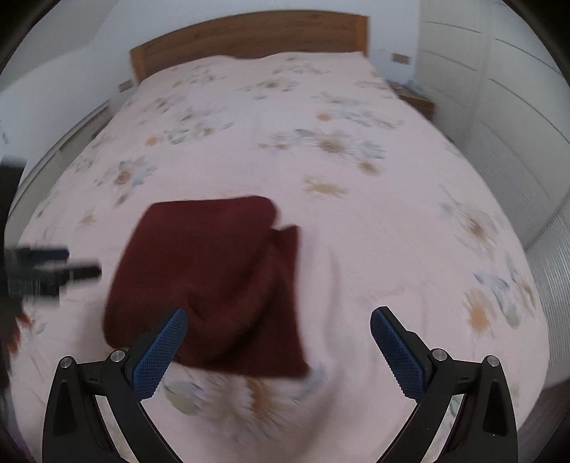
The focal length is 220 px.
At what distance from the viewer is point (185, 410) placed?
198 millimetres

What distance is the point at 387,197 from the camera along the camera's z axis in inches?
14.54

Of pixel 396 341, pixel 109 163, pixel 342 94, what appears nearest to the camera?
pixel 396 341

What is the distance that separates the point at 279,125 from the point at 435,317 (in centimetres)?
58.3

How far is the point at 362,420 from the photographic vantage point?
0.182 metres

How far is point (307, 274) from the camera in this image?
297mm

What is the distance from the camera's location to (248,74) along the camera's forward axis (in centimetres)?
91.9

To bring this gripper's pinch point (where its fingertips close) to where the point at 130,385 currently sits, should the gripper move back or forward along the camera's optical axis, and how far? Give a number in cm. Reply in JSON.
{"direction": "back", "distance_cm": 7.9}

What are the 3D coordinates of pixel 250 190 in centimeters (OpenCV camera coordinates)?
(-5.6, -9.8, 39.9)

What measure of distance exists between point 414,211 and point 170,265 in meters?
0.403

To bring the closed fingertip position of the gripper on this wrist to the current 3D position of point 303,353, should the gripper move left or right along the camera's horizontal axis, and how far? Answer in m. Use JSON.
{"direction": "right", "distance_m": 0.026}

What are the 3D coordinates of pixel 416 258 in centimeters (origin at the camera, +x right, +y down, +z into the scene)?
(21.2, 2.4, 29.8)

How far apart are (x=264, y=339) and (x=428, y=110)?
186.4cm

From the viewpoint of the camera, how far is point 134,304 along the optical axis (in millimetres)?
201

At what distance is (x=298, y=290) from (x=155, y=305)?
178mm

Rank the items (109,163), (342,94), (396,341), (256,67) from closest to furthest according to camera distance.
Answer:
(396,341) → (109,163) → (342,94) → (256,67)

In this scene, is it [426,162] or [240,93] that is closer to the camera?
[426,162]

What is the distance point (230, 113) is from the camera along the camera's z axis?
65.8 cm

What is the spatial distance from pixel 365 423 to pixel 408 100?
1797 millimetres

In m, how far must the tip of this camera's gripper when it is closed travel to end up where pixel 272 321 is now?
0.129

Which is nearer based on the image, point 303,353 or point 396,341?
point 396,341

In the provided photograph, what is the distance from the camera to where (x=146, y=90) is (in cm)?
96.0

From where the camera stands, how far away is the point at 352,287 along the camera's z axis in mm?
282

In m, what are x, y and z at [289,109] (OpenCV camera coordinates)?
(0.029, -0.441, 0.633)

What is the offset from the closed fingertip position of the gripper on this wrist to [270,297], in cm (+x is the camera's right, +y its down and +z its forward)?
(-1.3, 3.0, 13.0)
